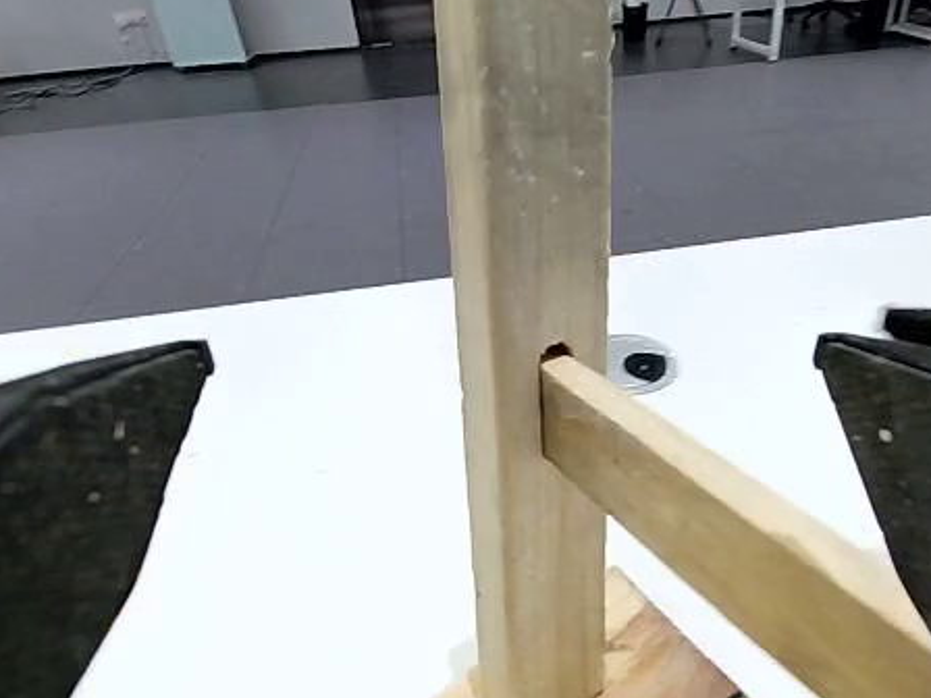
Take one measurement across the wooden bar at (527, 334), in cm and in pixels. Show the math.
Physical size ≈ 3.8 cm
Opposite edges: (458, 334), (605, 334)
Size in pixels = 605 - 458 = 147 px
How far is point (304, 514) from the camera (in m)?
0.317
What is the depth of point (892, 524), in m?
0.080
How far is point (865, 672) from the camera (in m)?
0.103
